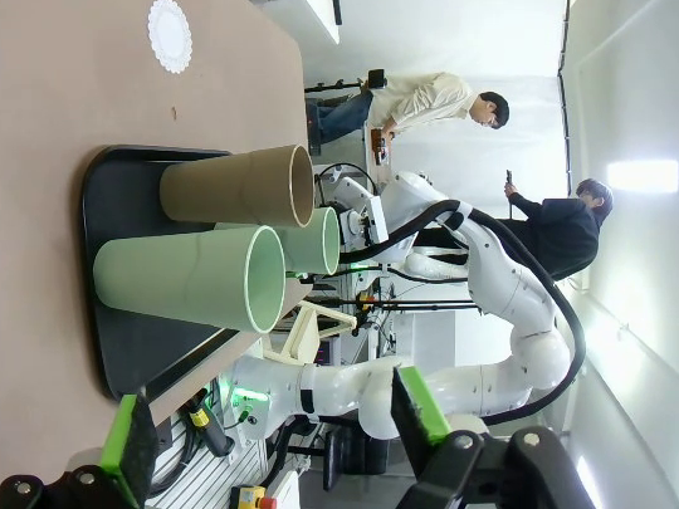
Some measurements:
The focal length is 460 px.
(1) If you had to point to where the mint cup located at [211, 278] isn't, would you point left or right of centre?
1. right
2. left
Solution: 1. right
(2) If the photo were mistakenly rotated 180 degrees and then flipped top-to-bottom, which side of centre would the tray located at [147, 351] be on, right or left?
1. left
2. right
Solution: 2. right
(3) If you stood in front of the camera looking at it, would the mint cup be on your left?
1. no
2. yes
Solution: 1. no
